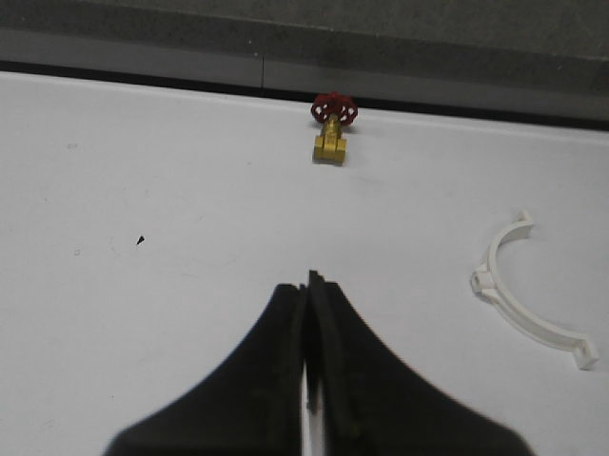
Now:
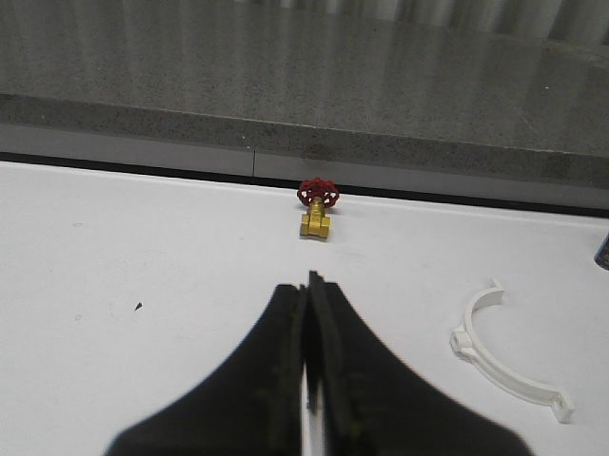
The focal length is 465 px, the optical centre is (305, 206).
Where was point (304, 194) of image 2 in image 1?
[318, 110]
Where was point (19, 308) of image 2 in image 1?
[16, 241]
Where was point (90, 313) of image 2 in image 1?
[91, 247]
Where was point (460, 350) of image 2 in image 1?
[480, 290]
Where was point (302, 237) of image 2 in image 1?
[315, 161]
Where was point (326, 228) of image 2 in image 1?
[342, 151]
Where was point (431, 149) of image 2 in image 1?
[466, 57]
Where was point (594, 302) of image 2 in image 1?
out of view
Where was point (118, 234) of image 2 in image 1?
[116, 156]
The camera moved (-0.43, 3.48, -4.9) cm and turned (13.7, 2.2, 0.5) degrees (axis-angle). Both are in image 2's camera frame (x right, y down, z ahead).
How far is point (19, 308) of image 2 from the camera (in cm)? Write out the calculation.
In image 1: (16, 241)
Lens distortion: small
Corrected for the turn = (16, 241) rotated by (-13.7, -2.2, -0.5) degrees = (-24, 363)
Disparity in y = 363 - 308 = 55 px
Pixels from centre = 363 - 206 = 157 px
Depth = (focal length * move down - pixels from centre * move ahead) / disparity = (465 * 3.48 - 157 * (-4.9)) / 55 = (1618.2 - (-769.3)) / 55 = 2387.5 / 55 = 43.4 cm
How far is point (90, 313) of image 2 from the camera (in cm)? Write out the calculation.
In image 1: (91, 247)
Lens distortion: small
Corrected for the turn = (91, 247) rotated by (-13.7, -2.2, -0.5) degrees = (58, 368)
Disparity in y = 368 - 313 = 55 px
Pixels from centre = 368 - 206 = 162 px
Depth = (focal length * move down - pixels from centre * move ahead) / disparity = (465 * 3.48 - 162 * (-4.9)) / 55 = (1618.2 - (-793.8)) / 55 = 2412 / 55 = 43.9 cm
